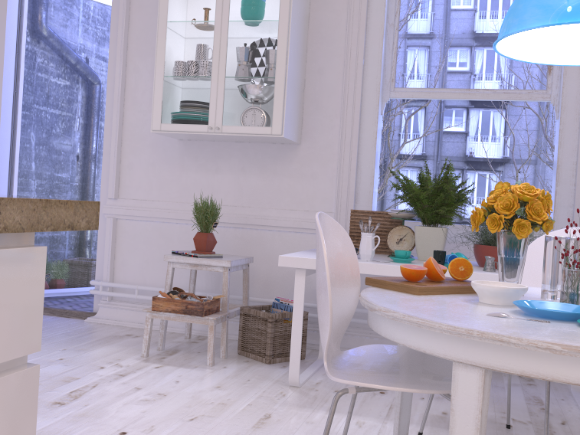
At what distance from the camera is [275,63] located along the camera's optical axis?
3809 mm

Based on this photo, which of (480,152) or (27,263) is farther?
(480,152)

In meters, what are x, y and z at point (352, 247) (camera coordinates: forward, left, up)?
(2.04, -0.19, -0.09)

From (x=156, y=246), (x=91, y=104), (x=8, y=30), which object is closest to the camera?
(x=156, y=246)

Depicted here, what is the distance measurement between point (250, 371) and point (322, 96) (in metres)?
1.72

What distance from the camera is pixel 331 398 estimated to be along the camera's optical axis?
3.06m

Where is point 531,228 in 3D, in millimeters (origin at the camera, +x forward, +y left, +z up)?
(1947, -689, -32)

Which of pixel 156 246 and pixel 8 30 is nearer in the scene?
pixel 156 246

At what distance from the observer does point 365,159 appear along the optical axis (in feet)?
13.5

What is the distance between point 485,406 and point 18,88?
4524 mm

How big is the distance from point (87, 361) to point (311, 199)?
160 centimetres

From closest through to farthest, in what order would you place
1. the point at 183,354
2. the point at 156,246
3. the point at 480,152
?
1. the point at 183,354
2. the point at 156,246
3. the point at 480,152

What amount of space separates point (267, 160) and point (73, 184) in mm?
1963

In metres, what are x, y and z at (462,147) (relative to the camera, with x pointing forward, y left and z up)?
(7.17, -1.82, 0.74)

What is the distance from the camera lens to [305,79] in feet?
13.7

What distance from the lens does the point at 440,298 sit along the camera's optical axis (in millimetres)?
1854

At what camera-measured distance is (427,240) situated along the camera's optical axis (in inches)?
134

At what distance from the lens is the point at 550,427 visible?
285cm

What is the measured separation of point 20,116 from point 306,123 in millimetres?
2254

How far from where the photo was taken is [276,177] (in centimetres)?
422

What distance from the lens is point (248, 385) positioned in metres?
3.19

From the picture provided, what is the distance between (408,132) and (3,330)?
6.74 meters

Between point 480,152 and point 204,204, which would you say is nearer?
point 204,204
